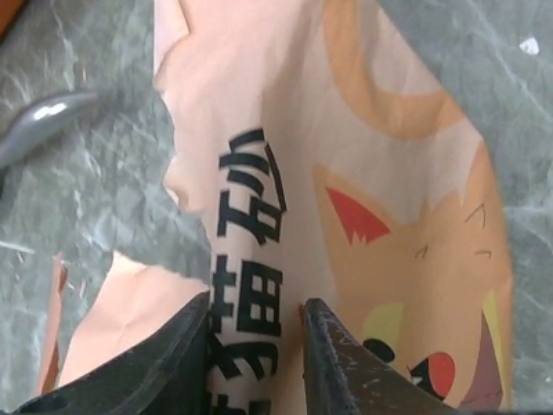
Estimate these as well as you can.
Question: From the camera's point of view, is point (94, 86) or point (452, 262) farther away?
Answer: Point (94, 86), by depth.

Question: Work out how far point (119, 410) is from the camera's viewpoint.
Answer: Approximately 2.8 inches.

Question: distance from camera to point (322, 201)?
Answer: About 5.9 inches.

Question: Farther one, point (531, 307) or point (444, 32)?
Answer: Point (444, 32) is further away.

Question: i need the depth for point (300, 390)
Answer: It's roughly 5.2 inches from the lens.

